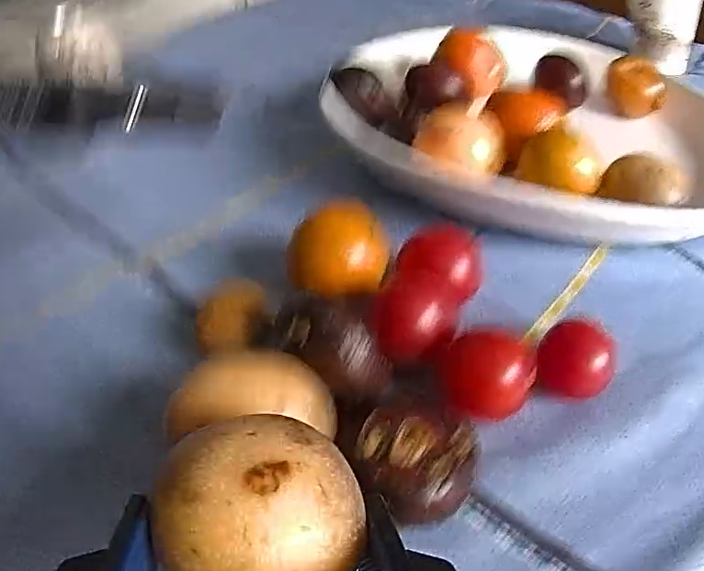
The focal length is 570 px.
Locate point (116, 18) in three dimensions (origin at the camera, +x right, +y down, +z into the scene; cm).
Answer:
(-57.3, -71.8, 126.5)

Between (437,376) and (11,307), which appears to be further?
(11,307)

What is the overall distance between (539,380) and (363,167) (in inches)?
6.47

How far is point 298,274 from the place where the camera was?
0.207 m

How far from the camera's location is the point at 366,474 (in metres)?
0.142

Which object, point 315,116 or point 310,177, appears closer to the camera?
point 310,177

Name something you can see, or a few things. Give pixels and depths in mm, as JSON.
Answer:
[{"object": "round tan fruit", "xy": [261, 522], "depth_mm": 92}, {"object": "orange", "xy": [339, 251], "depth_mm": 199}]

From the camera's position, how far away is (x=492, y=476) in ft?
0.523

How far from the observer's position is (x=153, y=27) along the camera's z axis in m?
1.353

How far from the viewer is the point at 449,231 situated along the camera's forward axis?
0.681 feet

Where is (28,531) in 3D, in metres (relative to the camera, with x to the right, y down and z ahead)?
(-0.098, 0.074, 0.140)

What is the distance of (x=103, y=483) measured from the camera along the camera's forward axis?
6.19 inches

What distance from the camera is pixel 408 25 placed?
21.17 inches

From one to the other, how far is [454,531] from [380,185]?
18.5cm

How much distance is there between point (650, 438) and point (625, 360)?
34 mm

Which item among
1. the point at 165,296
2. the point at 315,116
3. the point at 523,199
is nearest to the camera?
the point at 523,199

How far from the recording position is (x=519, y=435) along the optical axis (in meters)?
0.170
